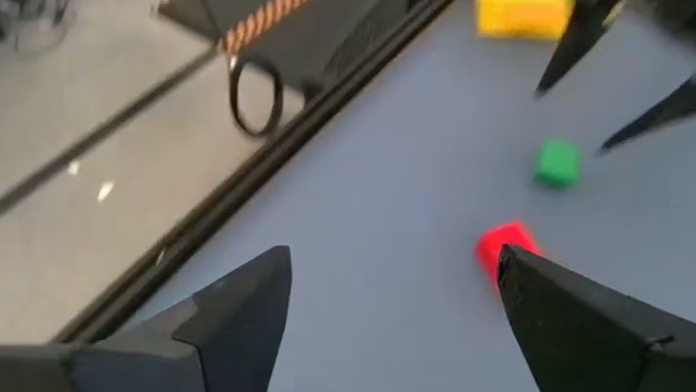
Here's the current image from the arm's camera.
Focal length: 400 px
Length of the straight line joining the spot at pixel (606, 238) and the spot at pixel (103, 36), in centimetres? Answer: 211.4 centimetres.
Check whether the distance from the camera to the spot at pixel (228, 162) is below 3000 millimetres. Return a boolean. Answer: True
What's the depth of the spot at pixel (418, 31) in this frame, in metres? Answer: 0.450 metres.
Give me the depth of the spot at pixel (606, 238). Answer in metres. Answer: 0.315 metres.
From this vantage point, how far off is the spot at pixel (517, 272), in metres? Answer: 0.093 metres.
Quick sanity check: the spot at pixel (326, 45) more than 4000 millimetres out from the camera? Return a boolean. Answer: False
